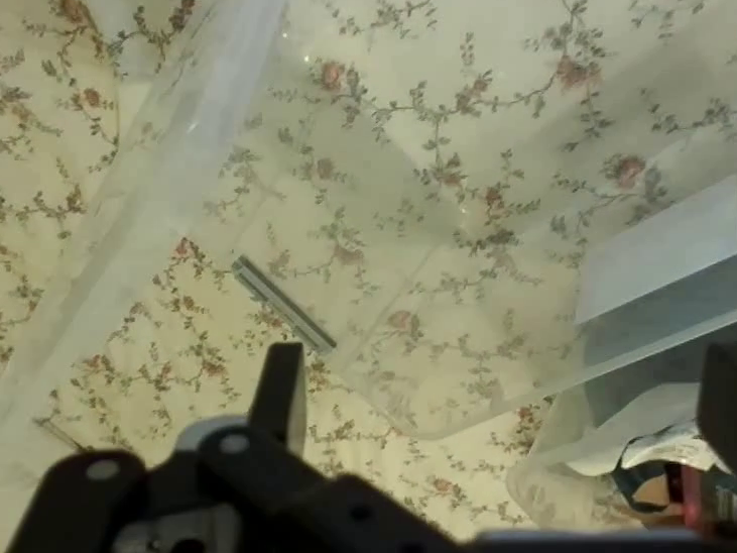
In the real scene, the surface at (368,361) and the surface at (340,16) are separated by 48.0 cm, point to point.
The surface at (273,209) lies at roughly 94.4 cm from the camera.
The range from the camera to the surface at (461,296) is 92.5 cm.
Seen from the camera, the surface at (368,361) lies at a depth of 104.7 cm.
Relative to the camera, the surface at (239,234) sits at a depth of 98.8 cm.
